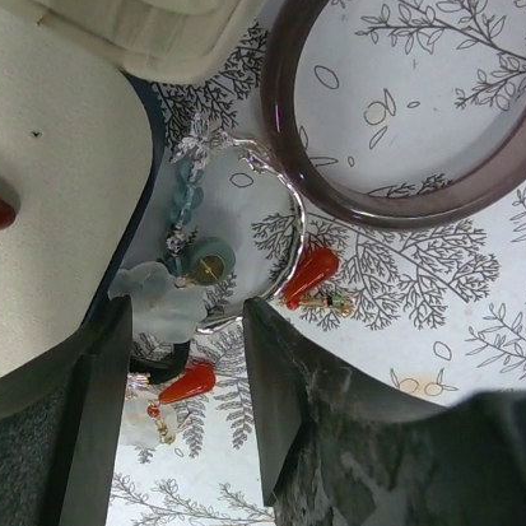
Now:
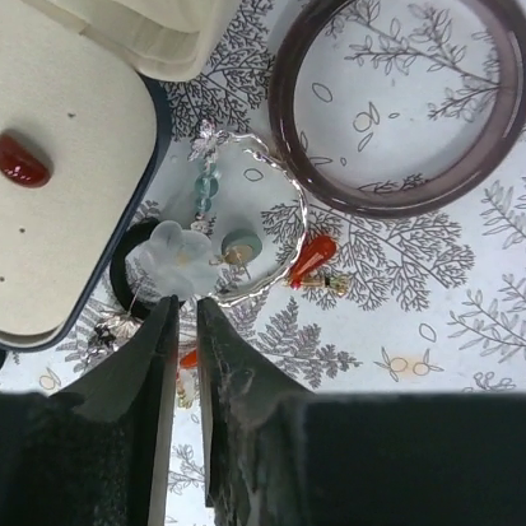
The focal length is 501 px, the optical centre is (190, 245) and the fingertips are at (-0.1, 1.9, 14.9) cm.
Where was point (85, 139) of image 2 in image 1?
[59, 164]
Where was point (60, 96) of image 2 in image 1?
[19, 110]
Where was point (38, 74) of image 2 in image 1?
out of view
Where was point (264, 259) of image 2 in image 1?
[255, 277]
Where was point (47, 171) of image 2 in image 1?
[11, 208]
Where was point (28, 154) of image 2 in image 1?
out of view
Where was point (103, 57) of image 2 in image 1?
[74, 55]
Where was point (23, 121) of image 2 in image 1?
out of view
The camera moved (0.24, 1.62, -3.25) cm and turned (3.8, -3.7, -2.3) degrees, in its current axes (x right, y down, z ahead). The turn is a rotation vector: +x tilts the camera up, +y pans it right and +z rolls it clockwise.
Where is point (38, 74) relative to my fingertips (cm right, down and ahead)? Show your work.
In image 1: out of view, so can't triangulate
Depth by eye ≈ 13.5 cm
Right of the camera = (x − centre x) × depth ÷ focal length = (38 − 190) × 13.5 ÷ 501 = -4.1 cm
Down from the camera = (y − centre y) × depth ÷ focal length = (74 − 245) × 13.5 ÷ 501 = -4.6 cm
Offset = (right, down, depth) − fingertips = (-4.1, -4.6, 13.5) − (-0.1, 1.9, 14.9) = (-4.0, -6.5, -1.4) cm
Would the fingertips close on that exact spot? no
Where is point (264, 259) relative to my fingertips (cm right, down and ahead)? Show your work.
In image 1: (255, 277)
Lens distortion: small
Corrected for the turn = (255, 277) rotated by (-3.8, 3.7, 2.3) degrees = (287, 314)
Shift in y = 314 − 259 = 55 px
Pixels from centre = 314 − 245 = 69 px
Depth = (focal length × move down − pixels from centre × move ahead) ÷ shift = (501 × 1.62 − 69 × (-3.25)) ÷ 55 = (811.62 − (-224.25)) ÷ 55 = 1035.87 ÷ 55 = 18.8 cm
Right of the camera = (x − centre x) × depth ÷ focal length = (264 − 190) × 18.8 ÷ 501 = 2.8 cm
Down from the camera = (y − centre y) × depth ÷ focal length = (259 − 245) × 18.8 ÷ 501 = 0.5 cm
Offset = (right, down, depth) − fingertips = (2.8, 0.5, 18.8) − (-0.1, 1.9, 14.9) = (2.9, -1.4, 3.9) cm
Would the fingertips close on that exact spot? no
